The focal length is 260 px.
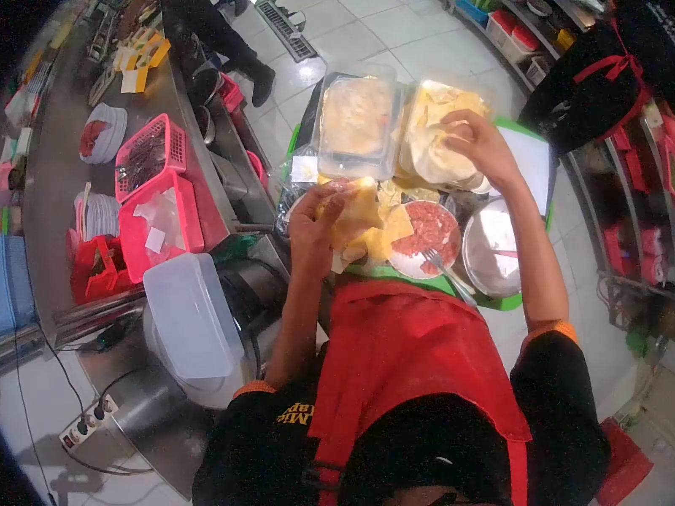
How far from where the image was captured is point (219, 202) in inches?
25.82

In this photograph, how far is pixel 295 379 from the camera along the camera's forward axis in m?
0.370

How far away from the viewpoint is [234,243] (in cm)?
101.5

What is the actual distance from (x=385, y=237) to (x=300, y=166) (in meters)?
0.263

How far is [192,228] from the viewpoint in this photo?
57.3 cm

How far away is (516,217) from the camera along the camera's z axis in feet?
1.005

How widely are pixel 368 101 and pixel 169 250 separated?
680 millimetres

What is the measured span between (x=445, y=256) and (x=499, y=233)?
16.3 centimetres

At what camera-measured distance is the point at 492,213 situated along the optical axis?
53.9 centimetres

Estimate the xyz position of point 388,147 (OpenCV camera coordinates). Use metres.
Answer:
(0.104, -0.226, 0.511)

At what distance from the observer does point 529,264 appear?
0.983 feet

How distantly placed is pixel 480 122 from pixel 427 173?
0.121m

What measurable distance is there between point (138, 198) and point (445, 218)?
847mm

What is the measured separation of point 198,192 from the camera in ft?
2.081

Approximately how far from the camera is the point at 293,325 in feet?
1.165

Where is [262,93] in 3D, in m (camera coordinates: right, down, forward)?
(-0.515, -1.054, 1.426)

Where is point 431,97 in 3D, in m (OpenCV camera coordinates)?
(0.187, -0.329, 0.445)
